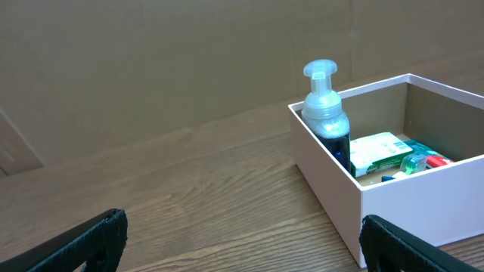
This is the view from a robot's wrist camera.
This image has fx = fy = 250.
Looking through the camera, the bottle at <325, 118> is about 276 millimeters away.
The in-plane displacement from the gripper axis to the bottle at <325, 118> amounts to 93 millimeters to the right and 31 millimeters down.
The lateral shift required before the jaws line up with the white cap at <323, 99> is 90 millimeters to the right.
